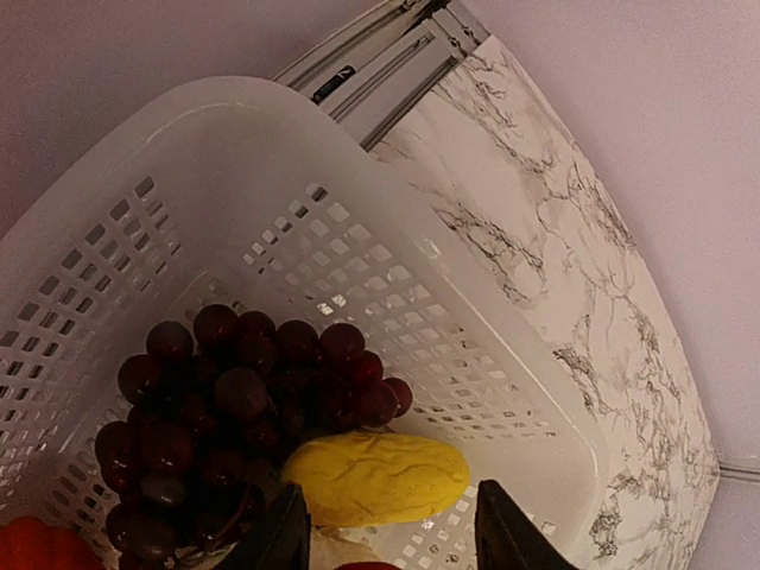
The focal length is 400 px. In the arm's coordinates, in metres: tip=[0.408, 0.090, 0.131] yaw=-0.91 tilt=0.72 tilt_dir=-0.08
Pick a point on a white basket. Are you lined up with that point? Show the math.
White basket: at (228, 195)
Where the gripper would land, going straight down: (296, 430)
Error right in the image ≈ -0.032 m
Error up in the image ≈ 0.094 m
Image right, in the arm's axes = (cos(yaw), sin(yaw)) = (cos(-0.91), sin(-0.91)) = (0.614, -0.790)
Image up, in the arm's axes = (-sin(yaw), cos(yaw)) = (0.790, 0.614)
Move = error right * image right + error up * image up = -0.032 * (0.614, -0.790) + 0.094 * (0.790, 0.614) = (0.055, 0.083) m
Target = tip + move = (0.408, 0.090) + (0.055, 0.083) = (0.463, 0.173) m
Length of the move = sqrt(0.055^2 + 0.083^2) = 0.100 m
Lined up (within 0.02 m)? 0.100 >= 0.02, so no
